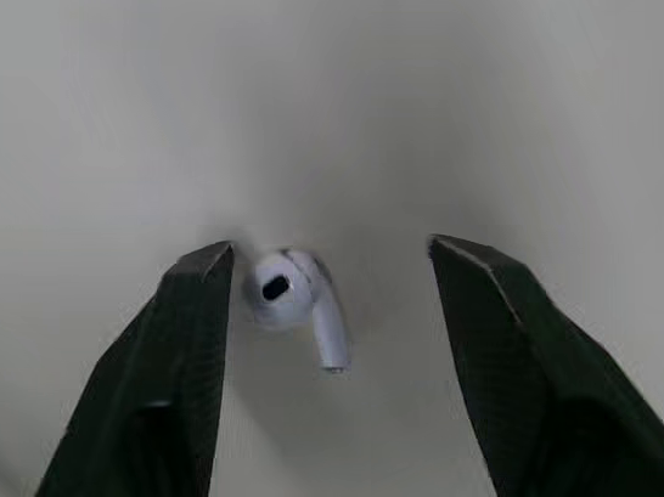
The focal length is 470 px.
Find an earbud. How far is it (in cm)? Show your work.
Pixel: (288, 289)
Opposite edges: (265, 327), (336, 301)
Span in the image = sqrt((336 - 265)^2 + (327 - 301)^2) = 76 px
Physical span: about 1.7 cm
Depth = focal length * physical span / span in the image = 470 * 1.7 / 76 = 10.5 cm
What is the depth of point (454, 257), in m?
0.09
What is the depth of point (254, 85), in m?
0.10
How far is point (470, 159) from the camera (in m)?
0.10
